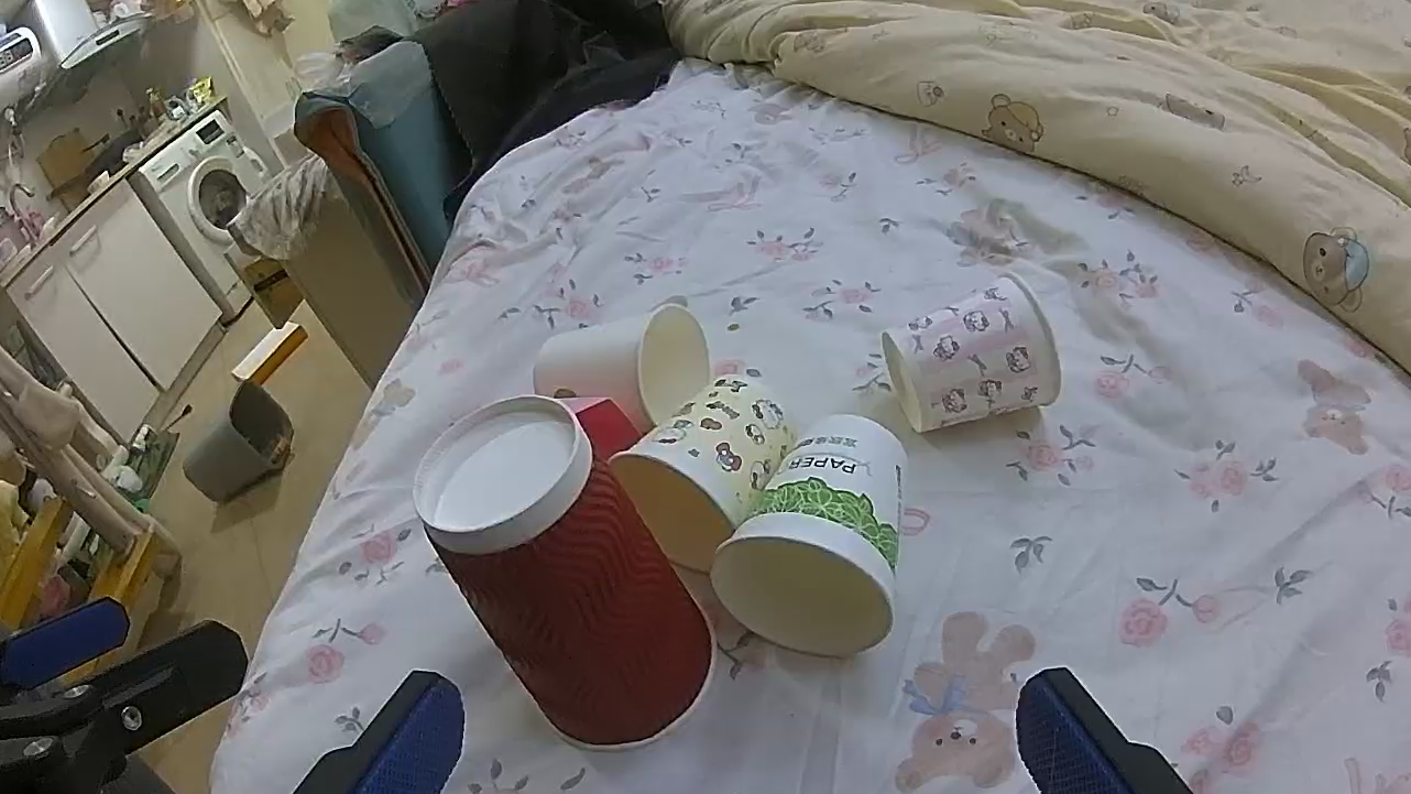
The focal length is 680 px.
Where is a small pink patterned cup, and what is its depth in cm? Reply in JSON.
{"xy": [974, 367], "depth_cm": 29.4}
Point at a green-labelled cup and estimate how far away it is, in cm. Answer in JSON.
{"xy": [822, 545], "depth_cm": 22.9}
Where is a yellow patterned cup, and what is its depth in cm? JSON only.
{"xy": [706, 468], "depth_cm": 27.4}
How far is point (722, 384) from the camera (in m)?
0.312
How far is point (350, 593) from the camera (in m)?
0.325
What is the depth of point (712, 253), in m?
0.489
